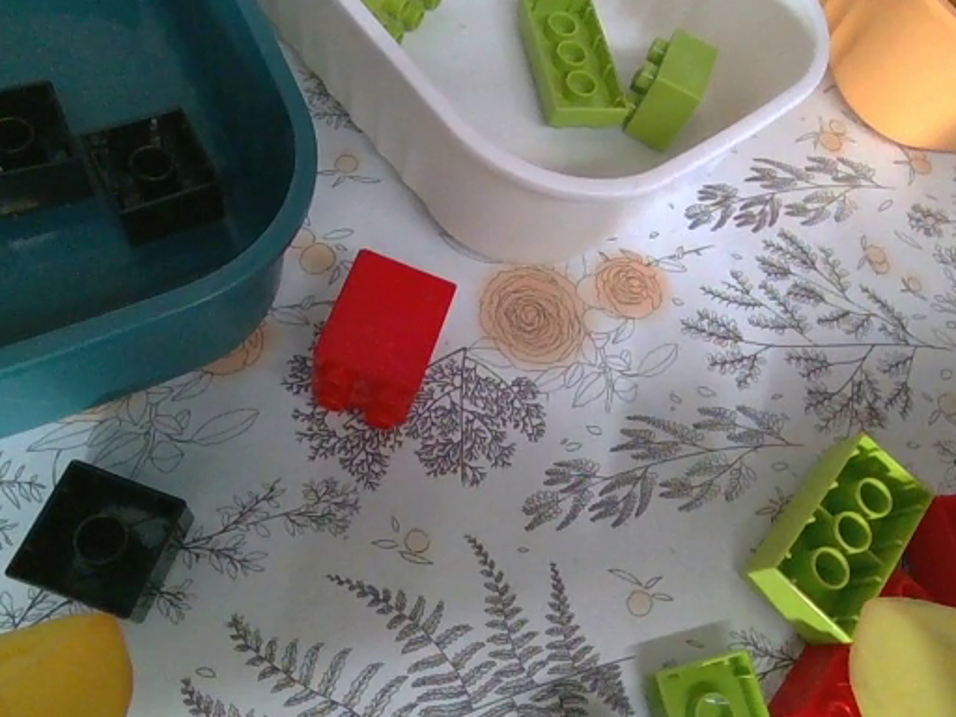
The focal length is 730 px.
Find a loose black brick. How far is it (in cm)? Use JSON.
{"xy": [99, 540], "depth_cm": 18.3}
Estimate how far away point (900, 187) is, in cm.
33.0
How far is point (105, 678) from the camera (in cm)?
9.0
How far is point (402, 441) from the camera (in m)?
0.233
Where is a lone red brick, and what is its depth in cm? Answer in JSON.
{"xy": [381, 335], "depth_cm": 21.1}
